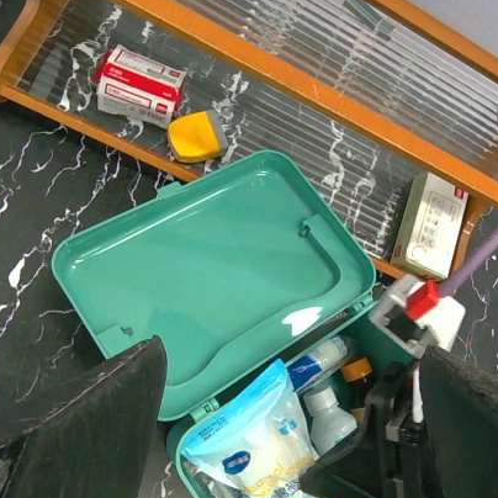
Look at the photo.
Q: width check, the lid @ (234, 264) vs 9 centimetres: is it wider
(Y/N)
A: Y.
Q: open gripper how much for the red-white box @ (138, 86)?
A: 7.8 centimetres.
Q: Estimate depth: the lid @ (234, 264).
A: 39.8 centimetres.
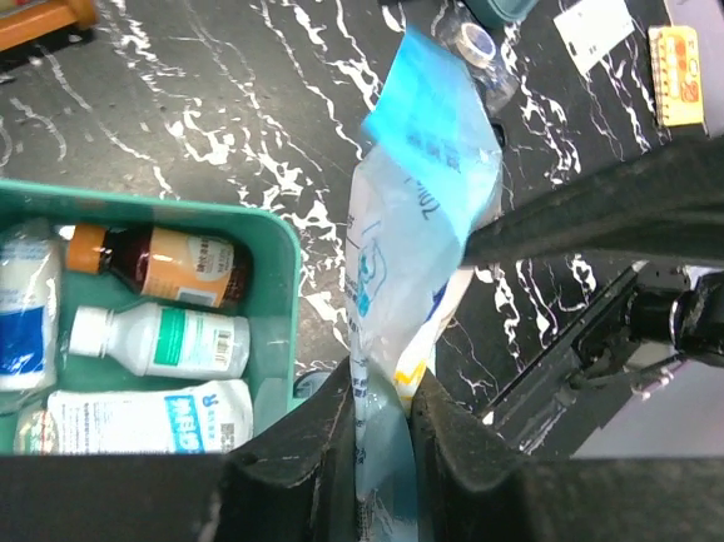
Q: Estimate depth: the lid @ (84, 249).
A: 27.7 centimetres.
